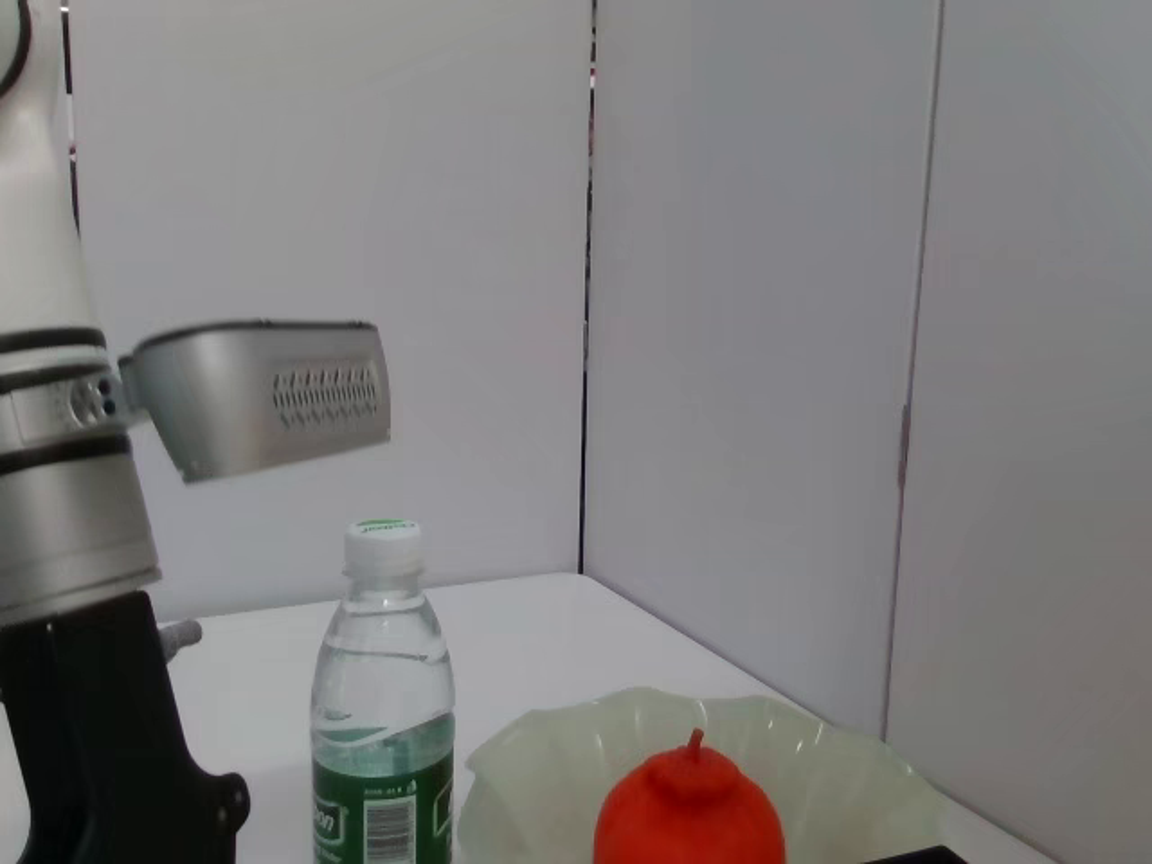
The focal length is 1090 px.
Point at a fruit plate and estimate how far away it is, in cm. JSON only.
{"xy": [850, 800], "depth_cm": 52.6}
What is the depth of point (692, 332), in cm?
80.3
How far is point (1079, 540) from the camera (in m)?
0.521
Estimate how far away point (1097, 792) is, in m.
0.522
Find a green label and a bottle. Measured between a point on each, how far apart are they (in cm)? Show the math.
Green label: pixel (389, 819), depth ≈ 44.3 cm
Bottle: pixel (382, 684), depth ≈ 44.3 cm
Difference in the image plane ≈ 5.4 cm
Depth difference = 44.3 - 44.3 = 0.0 cm
Straight-line distance = √(difference in the image plane² + depth difference²) = √(5.4² + 0.0²) = 5.4 cm
